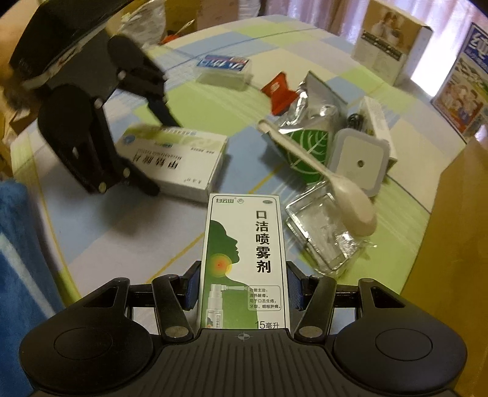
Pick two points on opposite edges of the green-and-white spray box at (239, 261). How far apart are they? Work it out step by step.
True size ~ 4.8 cm
Edge pixels: (202, 261), (285, 261)
Size in the image = 285 - 202 = 83 px
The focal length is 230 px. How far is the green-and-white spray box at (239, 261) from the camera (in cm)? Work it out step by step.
Depth = focal length * true size / size in the image = 230 * 4.8 / 83 = 13.3 cm
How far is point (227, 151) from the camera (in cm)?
24.7
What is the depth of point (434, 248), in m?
0.17
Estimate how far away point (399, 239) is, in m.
0.21
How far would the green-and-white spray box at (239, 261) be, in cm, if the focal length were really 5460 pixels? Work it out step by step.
Depth = focal length * true size / size in the image = 5460 * 4.8 / 83 = 315.8 cm
